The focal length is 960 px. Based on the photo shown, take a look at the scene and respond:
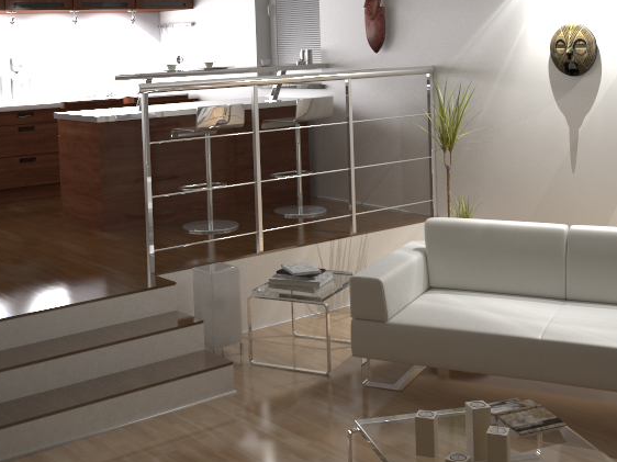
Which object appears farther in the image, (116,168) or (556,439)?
(116,168)

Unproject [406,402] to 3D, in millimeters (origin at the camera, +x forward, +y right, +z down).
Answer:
(4711, 452, 782)

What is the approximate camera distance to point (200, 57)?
875 centimetres

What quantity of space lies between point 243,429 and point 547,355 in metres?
1.36

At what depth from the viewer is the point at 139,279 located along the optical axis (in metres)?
5.24

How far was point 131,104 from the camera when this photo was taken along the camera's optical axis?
8.44 m

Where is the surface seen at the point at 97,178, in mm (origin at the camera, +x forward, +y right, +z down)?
(6513, -1441, -355)

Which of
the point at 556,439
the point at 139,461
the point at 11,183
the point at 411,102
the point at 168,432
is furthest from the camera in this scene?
the point at 11,183

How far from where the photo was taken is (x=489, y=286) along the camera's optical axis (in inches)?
198

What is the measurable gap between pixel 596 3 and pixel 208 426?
323 cm

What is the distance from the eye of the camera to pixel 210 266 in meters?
5.38

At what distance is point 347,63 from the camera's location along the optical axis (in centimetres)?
724

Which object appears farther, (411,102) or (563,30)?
(411,102)

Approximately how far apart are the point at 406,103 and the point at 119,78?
2043 millimetres

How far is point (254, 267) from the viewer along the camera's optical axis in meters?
5.80

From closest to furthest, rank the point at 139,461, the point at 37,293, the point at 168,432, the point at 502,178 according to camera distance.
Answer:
1. the point at 139,461
2. the point at 168,432
3. the point at 37,293
4. the point at 502,178

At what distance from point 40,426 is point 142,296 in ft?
3.27

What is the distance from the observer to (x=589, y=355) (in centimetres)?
428

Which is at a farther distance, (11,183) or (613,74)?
(11,183)

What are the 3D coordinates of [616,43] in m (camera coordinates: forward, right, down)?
(5.51, 1.76, -1.07)

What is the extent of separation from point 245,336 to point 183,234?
1.00 m

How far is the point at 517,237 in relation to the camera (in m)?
4.98

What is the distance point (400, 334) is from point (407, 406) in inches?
13.0
